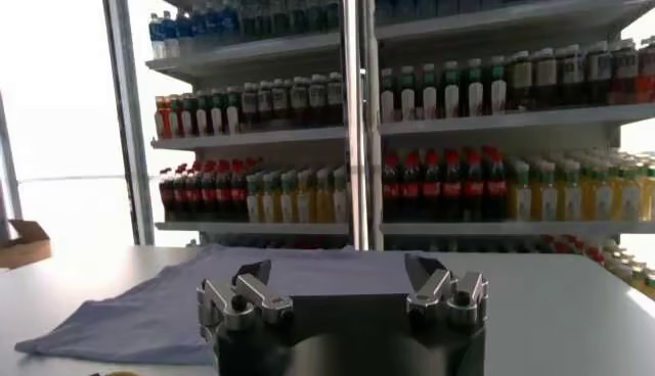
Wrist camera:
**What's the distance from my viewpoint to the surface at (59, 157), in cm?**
Roughly 246.5 cm.

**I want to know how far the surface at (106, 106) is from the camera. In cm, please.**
Roughly 229.1 cm.

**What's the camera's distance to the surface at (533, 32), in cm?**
Roughly 126.3 cm.

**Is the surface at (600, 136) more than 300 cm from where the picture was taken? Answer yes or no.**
No.

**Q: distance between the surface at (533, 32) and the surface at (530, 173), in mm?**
Roughly 572 mm.

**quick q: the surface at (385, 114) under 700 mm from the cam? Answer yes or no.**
No.

